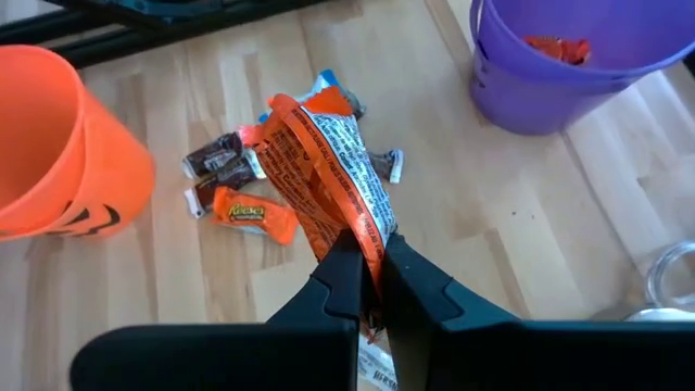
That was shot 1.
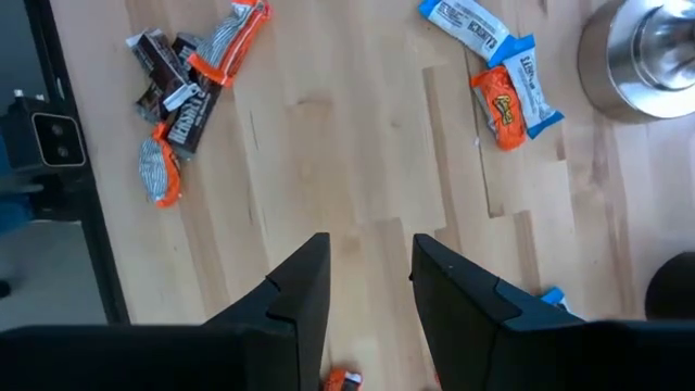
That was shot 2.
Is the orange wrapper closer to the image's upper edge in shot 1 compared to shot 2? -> No.
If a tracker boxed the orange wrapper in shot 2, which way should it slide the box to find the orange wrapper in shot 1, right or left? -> Left.
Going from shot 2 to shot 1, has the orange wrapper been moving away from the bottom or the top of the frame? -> The top.
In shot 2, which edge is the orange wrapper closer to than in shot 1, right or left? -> Right.
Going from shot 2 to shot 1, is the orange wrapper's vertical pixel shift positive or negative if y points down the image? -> Positive.
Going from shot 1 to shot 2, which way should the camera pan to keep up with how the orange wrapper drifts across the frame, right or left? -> Right.
